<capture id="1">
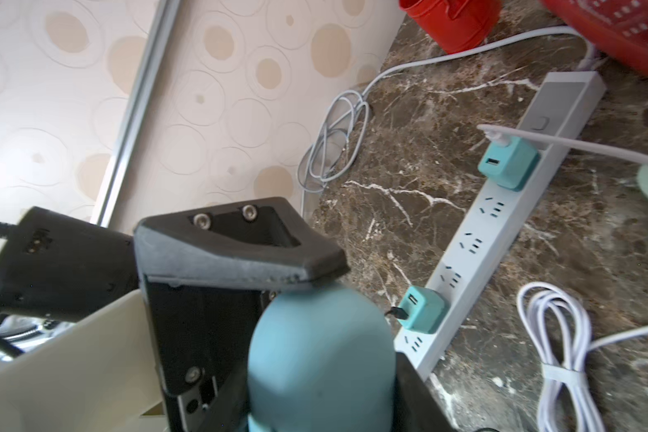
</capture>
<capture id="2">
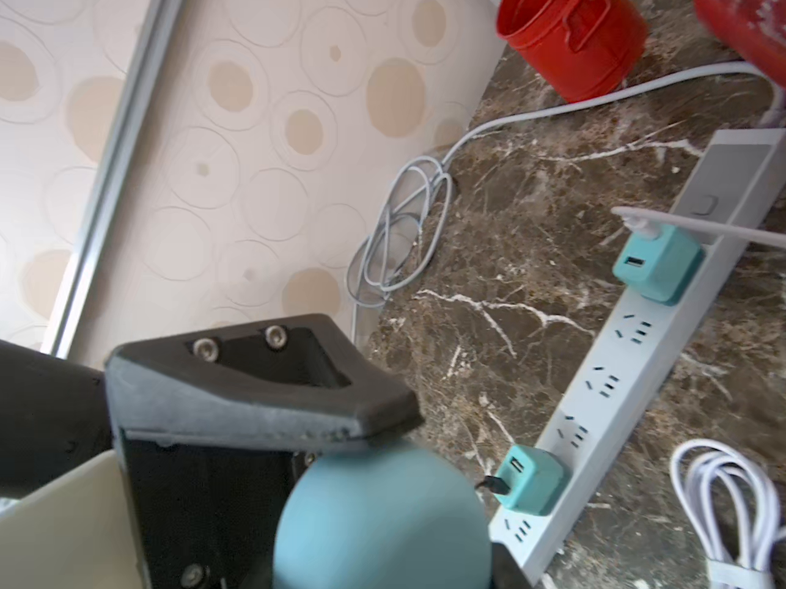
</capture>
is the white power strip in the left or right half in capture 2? right
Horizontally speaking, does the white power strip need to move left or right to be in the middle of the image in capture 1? left
